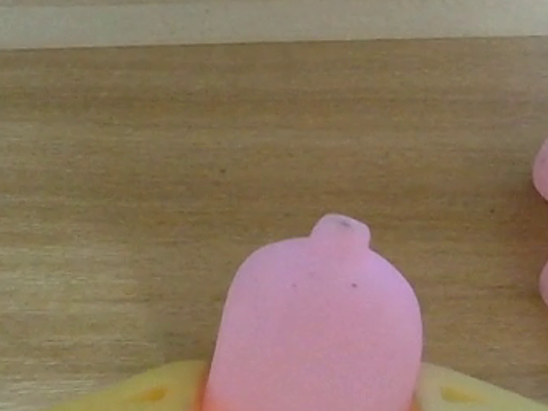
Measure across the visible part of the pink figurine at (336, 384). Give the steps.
Real span ≈ 2.6 cm
Opposite edges: (207, 386), (416, 383)
Apparent span = sqrt((416 - 207)^2 + (386 - 383)^2) = 209 px
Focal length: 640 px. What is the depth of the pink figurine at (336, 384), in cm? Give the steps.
Distance = focal length * real span / apparent span = 640 * 2.6 / 209 = 8.0 cm
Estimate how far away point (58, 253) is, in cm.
10.7
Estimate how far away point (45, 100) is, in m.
0.12
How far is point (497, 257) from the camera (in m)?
0.11
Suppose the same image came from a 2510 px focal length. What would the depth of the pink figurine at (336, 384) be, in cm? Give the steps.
Distance = focal length * real span / apparent span = 2510 * 2.6 / 209 = 31.2 cm
